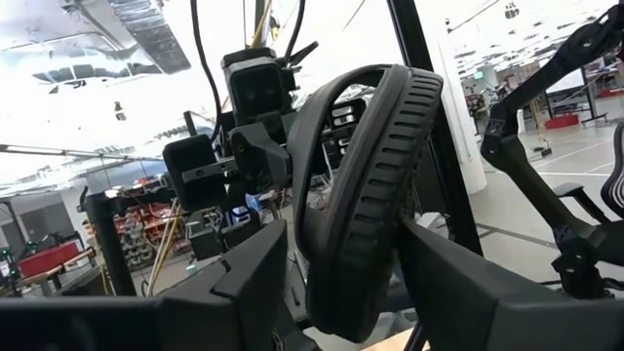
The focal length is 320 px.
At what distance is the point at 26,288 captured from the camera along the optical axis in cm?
324.2

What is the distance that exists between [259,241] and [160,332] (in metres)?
0.051

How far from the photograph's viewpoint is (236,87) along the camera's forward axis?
0.273 m

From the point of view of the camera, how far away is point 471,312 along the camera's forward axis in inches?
2.56

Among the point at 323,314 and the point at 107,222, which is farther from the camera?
the point at 107,222

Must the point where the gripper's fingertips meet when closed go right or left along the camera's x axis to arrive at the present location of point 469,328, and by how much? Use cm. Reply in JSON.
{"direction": "right", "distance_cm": 2.2}

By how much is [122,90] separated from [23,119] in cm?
112.3

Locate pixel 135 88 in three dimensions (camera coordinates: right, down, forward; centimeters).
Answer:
(-207.3, -104.1, 361.3)

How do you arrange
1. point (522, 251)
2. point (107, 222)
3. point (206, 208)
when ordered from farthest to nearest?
point (522, 251)
point (107, 222)
point (206, 208)

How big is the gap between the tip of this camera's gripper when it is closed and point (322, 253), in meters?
0.014

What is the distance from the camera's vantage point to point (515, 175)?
0.647m

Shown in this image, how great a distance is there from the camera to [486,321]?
61mm

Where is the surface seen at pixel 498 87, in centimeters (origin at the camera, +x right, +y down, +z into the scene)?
(248.6, -123.2, 423.2)

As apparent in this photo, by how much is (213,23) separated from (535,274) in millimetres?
3433

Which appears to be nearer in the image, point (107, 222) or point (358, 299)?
point (358, 299)

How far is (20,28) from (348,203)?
13.121 ft

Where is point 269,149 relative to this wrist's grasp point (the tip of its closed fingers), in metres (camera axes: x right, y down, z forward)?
(-0.045, -0.041, 0.132)

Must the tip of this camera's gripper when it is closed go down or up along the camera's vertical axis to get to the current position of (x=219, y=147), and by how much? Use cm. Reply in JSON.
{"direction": "up", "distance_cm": 4.7}

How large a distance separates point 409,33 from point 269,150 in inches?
12.97

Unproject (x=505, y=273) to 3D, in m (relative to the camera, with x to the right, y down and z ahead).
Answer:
(0.041, 0.021, 0.068)

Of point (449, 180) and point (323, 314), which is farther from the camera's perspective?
point (449, 180)

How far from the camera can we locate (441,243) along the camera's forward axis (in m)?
0.085

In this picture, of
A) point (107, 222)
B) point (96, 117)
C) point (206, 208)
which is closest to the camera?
point (206, 208)

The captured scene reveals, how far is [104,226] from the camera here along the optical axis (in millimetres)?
827

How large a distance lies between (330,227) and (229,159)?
19.6cm

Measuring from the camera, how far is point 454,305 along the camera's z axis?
0.233 ft

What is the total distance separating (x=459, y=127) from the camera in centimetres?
358.9
